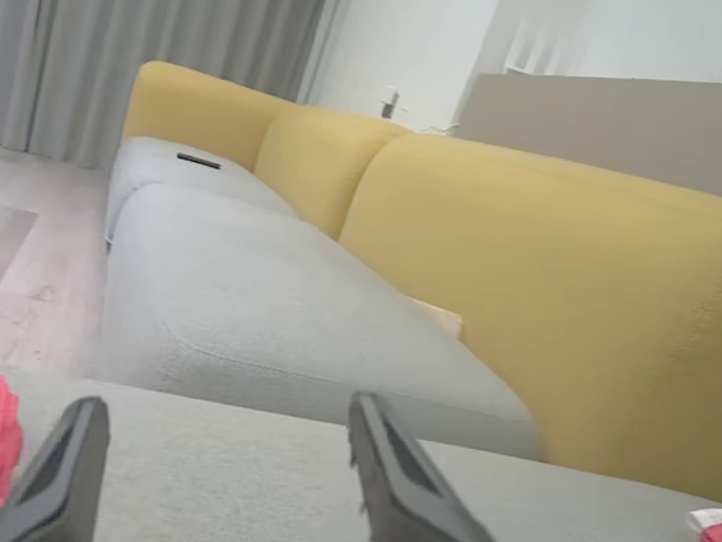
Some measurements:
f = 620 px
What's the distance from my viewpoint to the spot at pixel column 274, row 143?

approx. 2.73 m

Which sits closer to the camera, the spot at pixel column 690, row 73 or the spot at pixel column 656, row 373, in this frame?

the spot at pixel column 656, row 373

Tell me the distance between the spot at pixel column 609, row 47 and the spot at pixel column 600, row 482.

approx. 1.67 m

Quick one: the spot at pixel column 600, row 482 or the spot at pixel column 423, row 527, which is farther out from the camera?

the spot at pixel column 600, row 482

